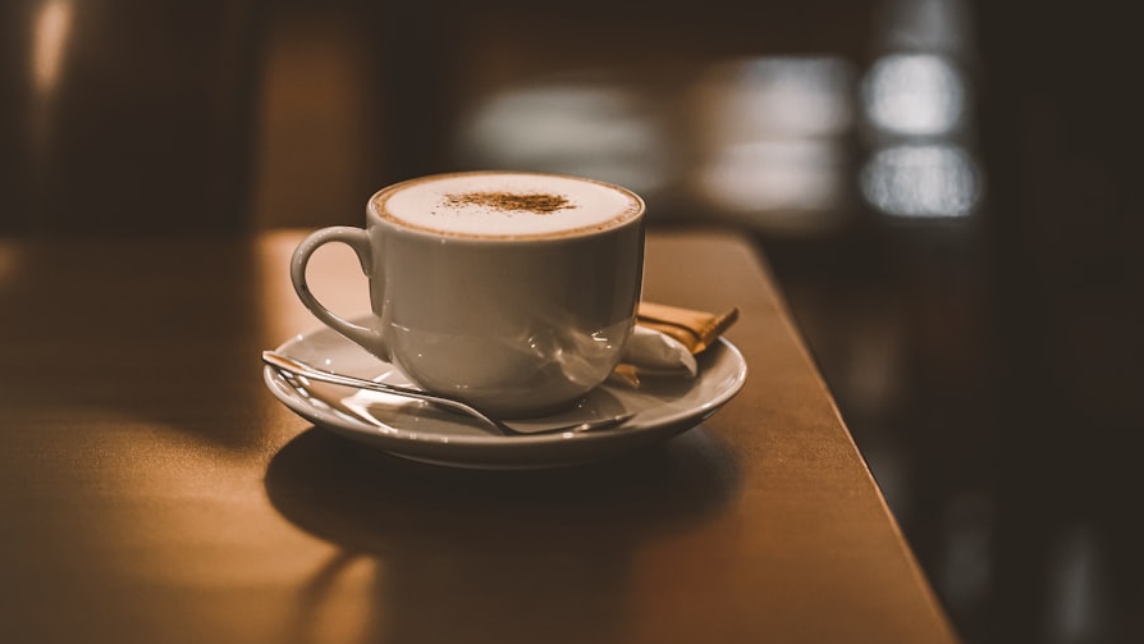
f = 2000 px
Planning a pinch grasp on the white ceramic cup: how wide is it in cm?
8 centimetres
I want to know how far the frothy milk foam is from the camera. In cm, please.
69 centimetres
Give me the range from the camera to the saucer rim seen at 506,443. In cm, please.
61 centimetres
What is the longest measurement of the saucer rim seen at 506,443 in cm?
14 centimetres
